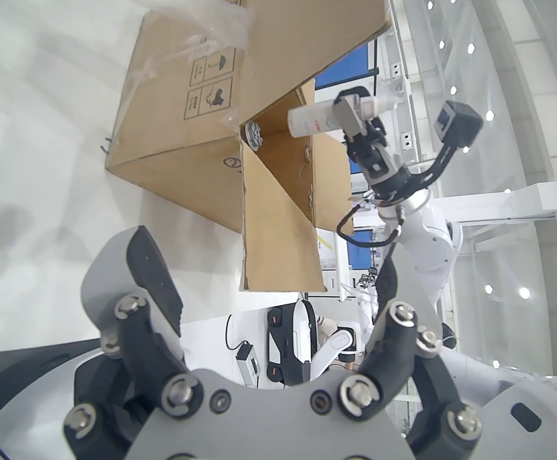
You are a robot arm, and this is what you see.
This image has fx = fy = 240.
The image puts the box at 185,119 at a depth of 21.4 centimetres.
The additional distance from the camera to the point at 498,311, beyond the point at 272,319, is 290.4 centimetres.
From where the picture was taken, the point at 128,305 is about 7.5 centimetres away.
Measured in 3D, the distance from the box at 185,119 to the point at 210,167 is 4.8 centimetres.
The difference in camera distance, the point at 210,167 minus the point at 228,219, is -16.8 centimetres.
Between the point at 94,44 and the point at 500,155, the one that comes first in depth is the point at 94,44.
